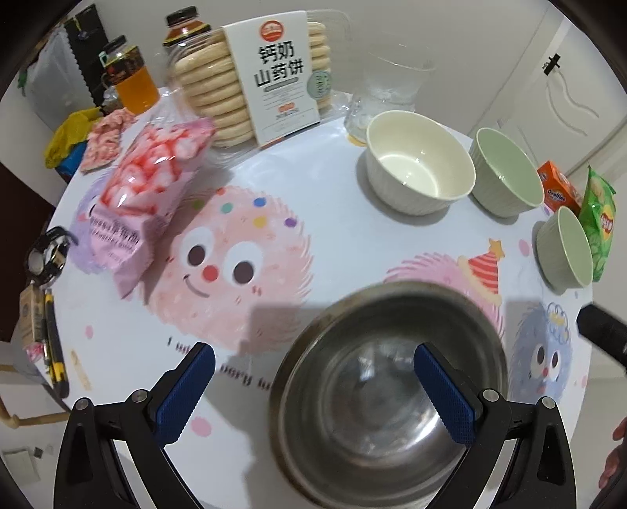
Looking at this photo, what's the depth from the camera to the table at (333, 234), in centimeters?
20.6
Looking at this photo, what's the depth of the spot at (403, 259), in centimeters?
20.4
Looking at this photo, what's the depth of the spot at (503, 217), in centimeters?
23.2
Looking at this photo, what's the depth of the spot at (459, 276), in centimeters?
20.3
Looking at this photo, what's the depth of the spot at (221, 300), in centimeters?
19.2
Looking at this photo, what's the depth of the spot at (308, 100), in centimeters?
21.3
